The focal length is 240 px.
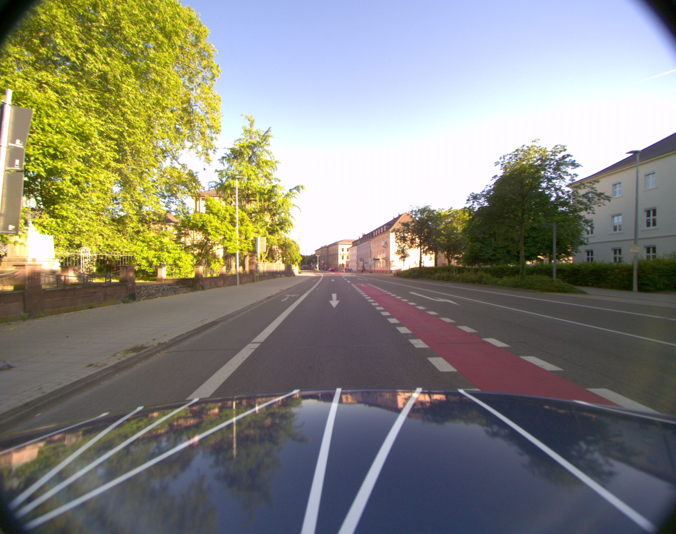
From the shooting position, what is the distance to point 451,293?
14.3 metres

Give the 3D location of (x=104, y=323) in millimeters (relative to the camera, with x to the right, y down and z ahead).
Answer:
(-6541, 1504, 6617)

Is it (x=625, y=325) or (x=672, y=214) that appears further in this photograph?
(x=672, y=214)

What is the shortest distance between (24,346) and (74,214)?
4.31m

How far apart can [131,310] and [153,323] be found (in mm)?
2730

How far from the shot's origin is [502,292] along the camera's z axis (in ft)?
50.2

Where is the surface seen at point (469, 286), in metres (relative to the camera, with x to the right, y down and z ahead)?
(11.15, 1.43, 20.39)

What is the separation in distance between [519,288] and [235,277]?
68.6 feet

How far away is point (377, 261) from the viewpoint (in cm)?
6427

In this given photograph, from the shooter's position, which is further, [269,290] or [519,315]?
[269,290]

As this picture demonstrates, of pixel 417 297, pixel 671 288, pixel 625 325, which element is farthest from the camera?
pixel 671 288

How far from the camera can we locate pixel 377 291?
15.3m

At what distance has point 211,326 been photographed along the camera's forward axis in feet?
21.8

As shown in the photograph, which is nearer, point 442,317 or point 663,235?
point 442,317

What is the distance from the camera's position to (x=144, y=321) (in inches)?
277

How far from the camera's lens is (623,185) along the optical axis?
92.6 feet

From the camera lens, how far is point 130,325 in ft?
21.3

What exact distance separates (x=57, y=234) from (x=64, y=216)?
2.01 feet

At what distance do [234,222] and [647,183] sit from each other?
4348 cm

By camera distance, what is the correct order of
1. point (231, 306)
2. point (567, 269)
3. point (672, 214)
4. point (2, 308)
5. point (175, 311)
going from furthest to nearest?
point (672, 214)
point (567, 269)
point (231, 306)
point (175, 311)
point (2, 308)

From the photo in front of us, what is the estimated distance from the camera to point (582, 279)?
692 inches

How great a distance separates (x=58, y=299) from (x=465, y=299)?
1519 centimetres

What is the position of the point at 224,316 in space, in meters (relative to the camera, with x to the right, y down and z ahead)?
(-3.78, 1.56, 7.84)
